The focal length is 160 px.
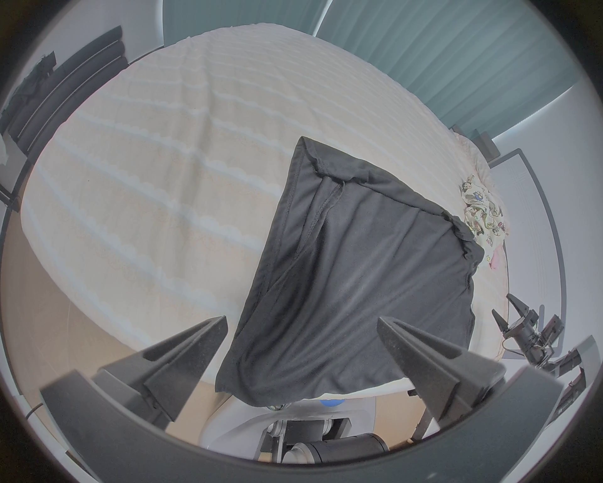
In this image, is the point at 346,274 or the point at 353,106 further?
the point at 353,106

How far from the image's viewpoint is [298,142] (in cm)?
24.1

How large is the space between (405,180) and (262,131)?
12.57 inches

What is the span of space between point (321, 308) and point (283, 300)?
0.156ft

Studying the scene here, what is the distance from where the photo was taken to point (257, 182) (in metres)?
0.20

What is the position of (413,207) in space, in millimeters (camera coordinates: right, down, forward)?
(240, -72, 300)

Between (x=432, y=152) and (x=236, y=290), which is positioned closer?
(x=236, y=290)

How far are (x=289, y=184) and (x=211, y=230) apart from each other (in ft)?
0.38

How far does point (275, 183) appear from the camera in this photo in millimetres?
212

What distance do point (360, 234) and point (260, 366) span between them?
0.21m

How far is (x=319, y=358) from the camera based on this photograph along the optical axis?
167 millimetres

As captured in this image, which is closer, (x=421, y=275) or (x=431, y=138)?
(x=421, y=275)

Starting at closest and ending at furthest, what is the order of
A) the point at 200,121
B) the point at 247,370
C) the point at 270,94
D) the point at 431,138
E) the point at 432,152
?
the point at 247,370, the point at 200,121, the point at 270,94, the point at 432,152, the point at 431,138

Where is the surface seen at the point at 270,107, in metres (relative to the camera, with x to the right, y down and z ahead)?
(-0.056, -0.251, 0.248)

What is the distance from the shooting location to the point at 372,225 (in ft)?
0.81

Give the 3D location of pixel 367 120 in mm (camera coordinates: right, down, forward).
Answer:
(169, -307, 339)

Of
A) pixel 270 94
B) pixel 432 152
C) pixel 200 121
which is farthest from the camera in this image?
pixel 432 152

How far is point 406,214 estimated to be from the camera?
11.20 inches

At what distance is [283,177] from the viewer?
0.716 feet

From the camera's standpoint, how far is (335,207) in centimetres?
22.6

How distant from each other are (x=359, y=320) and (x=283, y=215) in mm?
170

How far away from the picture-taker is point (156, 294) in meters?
0.14

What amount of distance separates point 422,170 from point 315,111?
1.096 feet
